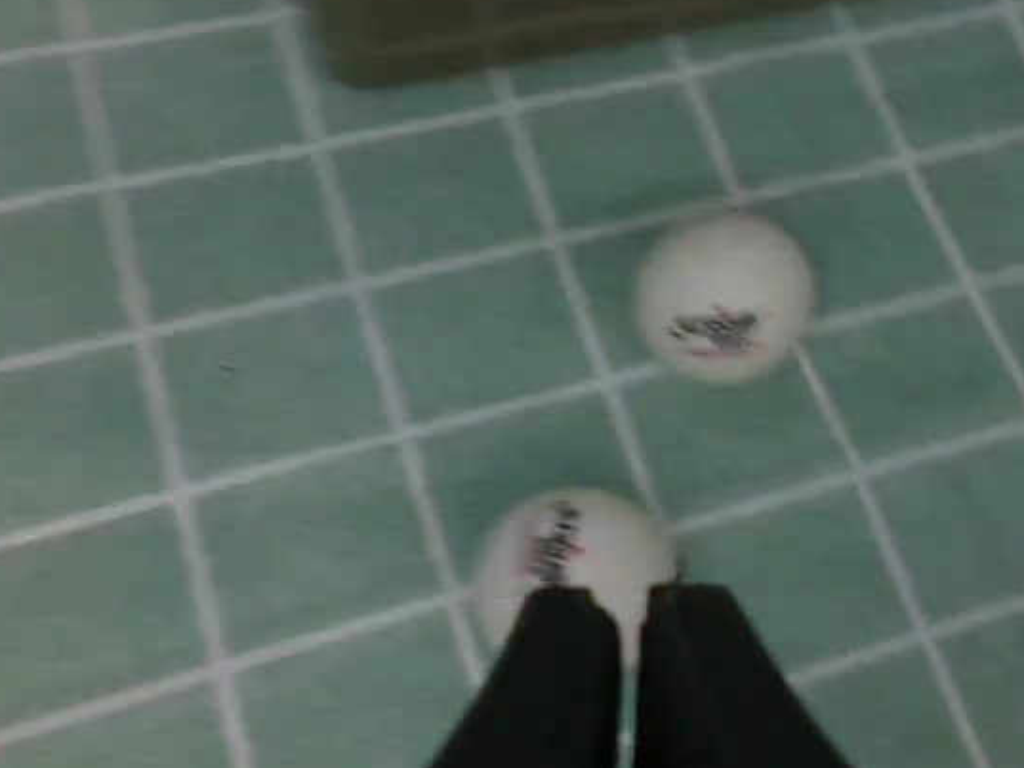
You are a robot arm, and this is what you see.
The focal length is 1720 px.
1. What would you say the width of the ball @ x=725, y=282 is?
roughly 3.5cm
